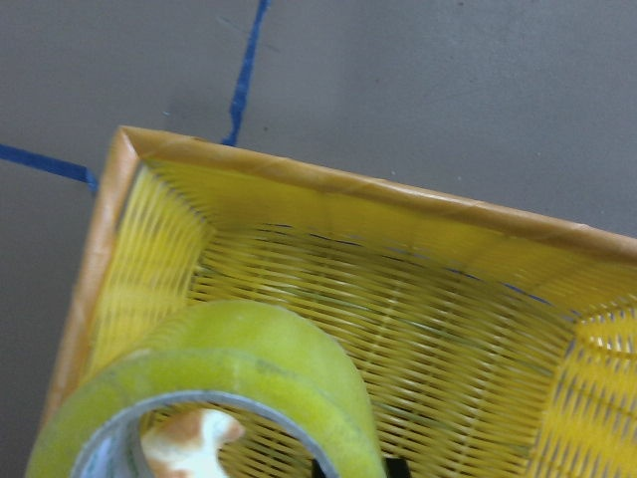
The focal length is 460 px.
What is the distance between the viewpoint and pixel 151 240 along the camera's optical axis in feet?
0.813

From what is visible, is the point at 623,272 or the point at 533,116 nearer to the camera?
the point at 623,272

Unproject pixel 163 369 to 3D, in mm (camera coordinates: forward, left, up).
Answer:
(111, 38, -32)

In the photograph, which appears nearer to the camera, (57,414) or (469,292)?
(57,414)

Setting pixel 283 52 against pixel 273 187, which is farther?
pixel 283 52

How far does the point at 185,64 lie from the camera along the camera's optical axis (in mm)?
298

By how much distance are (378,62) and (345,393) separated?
217 millimetres

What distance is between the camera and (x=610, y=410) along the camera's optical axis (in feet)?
0.721

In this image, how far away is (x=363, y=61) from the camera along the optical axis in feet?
0.919

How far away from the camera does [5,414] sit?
0.311 metres

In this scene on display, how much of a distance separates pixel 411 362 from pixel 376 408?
3.3 centimetres

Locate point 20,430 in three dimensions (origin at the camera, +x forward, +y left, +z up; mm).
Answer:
(309, 202, -130)

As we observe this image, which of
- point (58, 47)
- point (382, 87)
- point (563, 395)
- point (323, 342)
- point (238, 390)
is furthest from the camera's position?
point (58, 47)

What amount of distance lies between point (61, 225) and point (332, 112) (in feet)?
0.643

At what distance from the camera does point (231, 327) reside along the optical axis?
0.123 meters

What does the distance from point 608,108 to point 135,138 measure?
25.5cm

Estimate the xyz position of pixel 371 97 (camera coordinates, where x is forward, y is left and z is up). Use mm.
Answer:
(279, -31, 85)

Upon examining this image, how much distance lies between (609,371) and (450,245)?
98 millimetres

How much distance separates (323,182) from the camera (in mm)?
211

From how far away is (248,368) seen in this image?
0.370 ft

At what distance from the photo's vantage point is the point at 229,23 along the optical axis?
0.294 metres

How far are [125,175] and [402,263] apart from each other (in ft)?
0.505

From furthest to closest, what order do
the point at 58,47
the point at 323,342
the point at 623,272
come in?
the point at 58,47 > the point at 623,272 > the point at 323,342
